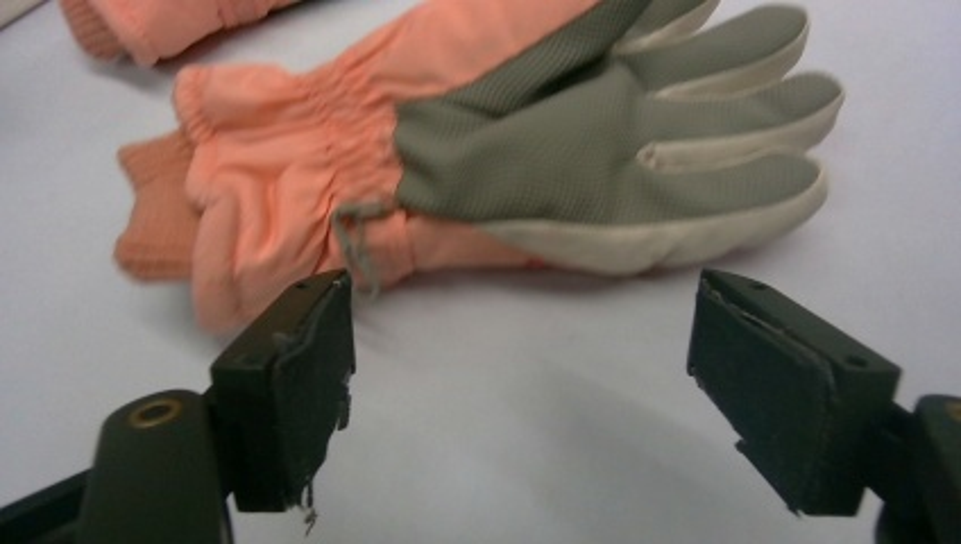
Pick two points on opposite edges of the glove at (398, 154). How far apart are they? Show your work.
Real span: about 22.2 cm
Edge pixels: (137, 190), (842, 95)
Span in pixels = sqrt((842 - 137)^2 + (190 - 95)^2) = 711 px
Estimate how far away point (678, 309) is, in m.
0.161
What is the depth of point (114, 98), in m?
0.227
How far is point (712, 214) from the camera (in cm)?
13.6
